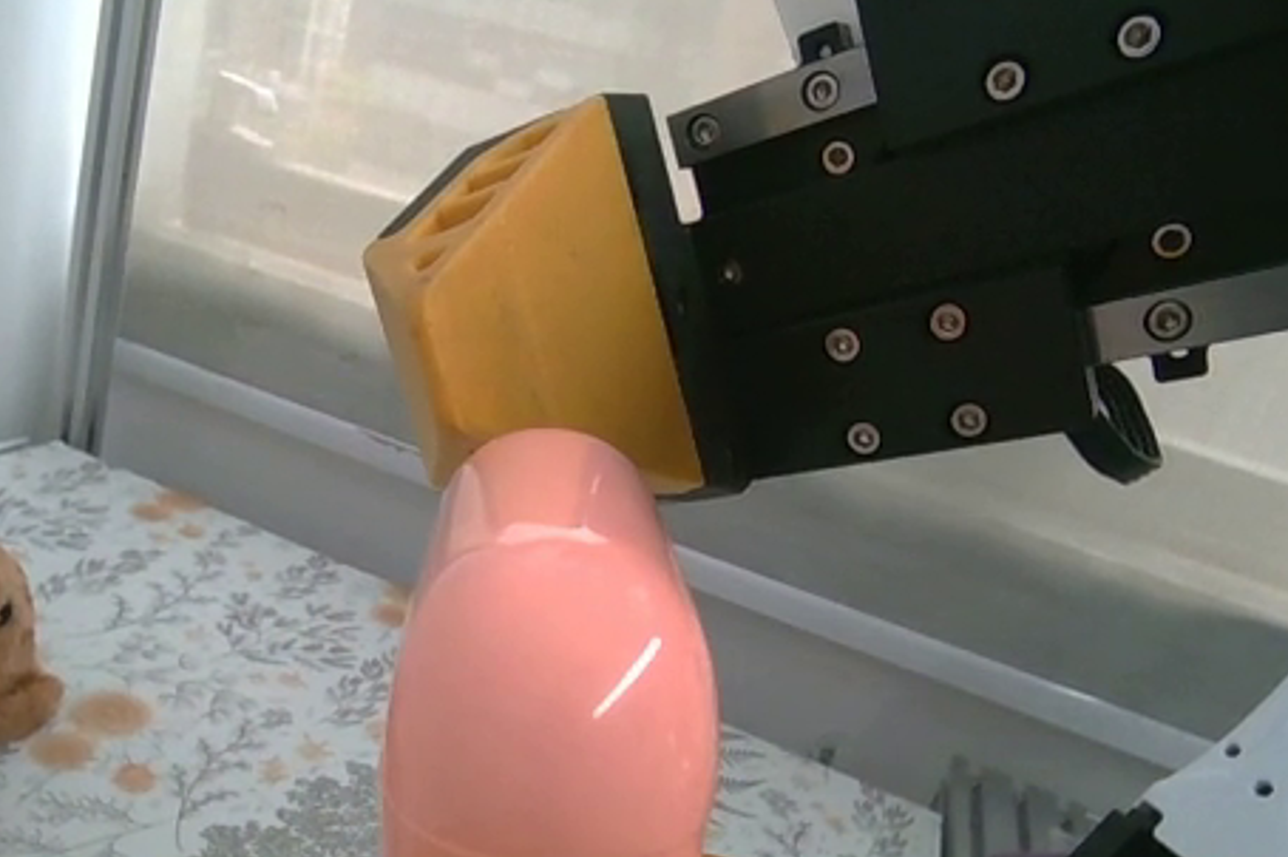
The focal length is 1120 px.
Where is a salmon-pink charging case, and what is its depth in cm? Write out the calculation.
Position in the image: (554, 727)
Edges: (383, 792), (712, 797)
Size in pixels = sqrt((712 - 383)^2 + (797 - 792)^2) = 329 px
Physical size: about 2.0 cm
Distance from the camera = focal length * physical size / size in pixels = 1120 * 2.0 / 329 = 6.8 cm
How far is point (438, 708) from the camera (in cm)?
6.4
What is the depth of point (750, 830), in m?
0.62
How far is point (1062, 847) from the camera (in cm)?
69.6
